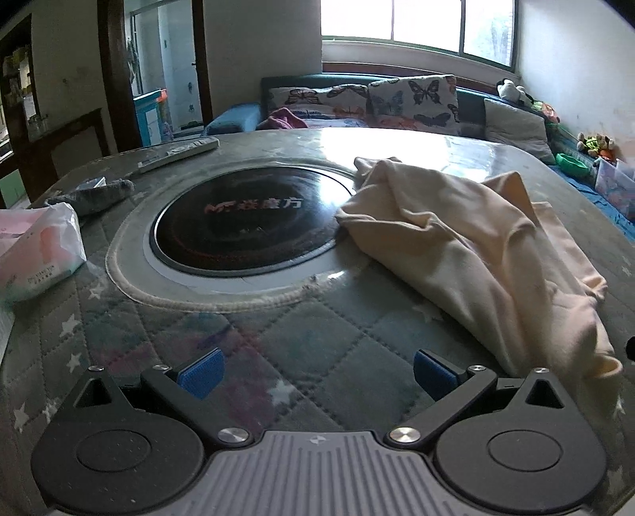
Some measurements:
Q: Point column 535, row 387 vs the round black cooktop at column 246, row 222: is the first one farther from the camera? True or false?
A: false
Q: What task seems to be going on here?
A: The gripper seems to be about to pick up or fold the cloth lying on the table.
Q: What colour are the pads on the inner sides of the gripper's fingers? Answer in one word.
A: Blue
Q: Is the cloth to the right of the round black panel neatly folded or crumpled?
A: It is crumpled in a loose heap.
Q: Point column 143, row 130 or point column 179, row 394: which one is nearer the camera? Reply in plain English.
A: The closer one is point column 179, row 394.
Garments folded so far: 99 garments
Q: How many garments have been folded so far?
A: So far, 99 garments have been folded.
Q: Next: depth of the remote at column 179, row 153 minus depth of the spot at column 302, row 330. Reply in plain English.
A: Close to 25.3 cm.
Q: Determine whether the cream garment at column 468, row 254 is positioned at a distance of less than 33 cm from the camera. True or false?
A: true
